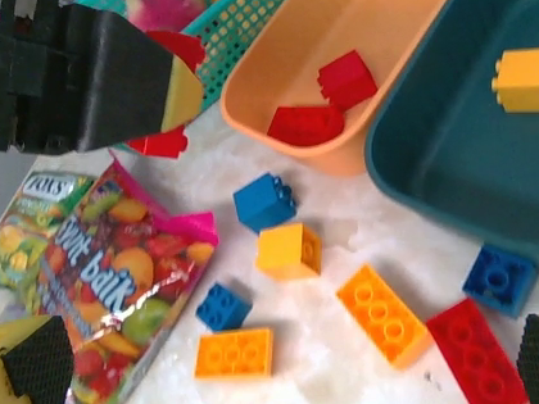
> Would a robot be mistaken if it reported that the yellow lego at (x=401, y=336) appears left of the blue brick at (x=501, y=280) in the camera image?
no
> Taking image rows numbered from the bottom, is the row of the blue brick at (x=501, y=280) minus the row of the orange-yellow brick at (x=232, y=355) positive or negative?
positive
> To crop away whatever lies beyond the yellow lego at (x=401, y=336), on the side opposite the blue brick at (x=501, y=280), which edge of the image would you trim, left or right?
left
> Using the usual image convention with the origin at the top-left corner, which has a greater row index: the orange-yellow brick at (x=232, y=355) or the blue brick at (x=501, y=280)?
the orange-yellow brick
